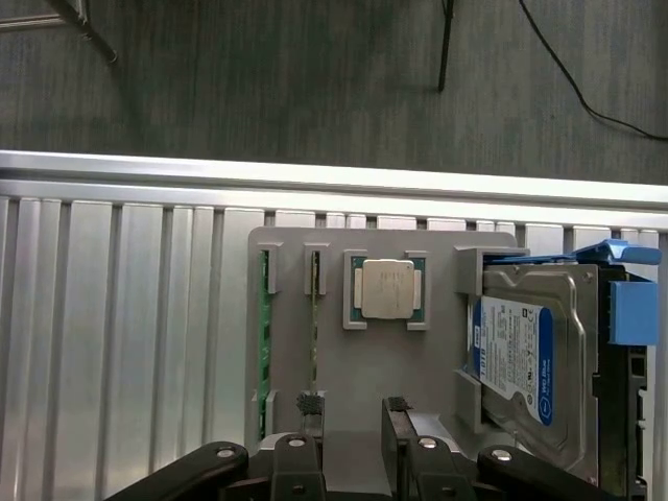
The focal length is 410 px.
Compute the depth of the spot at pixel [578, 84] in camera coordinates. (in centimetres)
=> 121.2 cm, roughly.
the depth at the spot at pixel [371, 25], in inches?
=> Estimated at 46.7 in.
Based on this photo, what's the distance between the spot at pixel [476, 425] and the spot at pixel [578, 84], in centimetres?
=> 129.2 cm or so.
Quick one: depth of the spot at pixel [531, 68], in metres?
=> About 1.206 m.
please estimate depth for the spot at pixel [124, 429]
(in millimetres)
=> I'd say 313 mm.
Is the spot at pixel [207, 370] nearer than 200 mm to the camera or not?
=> no
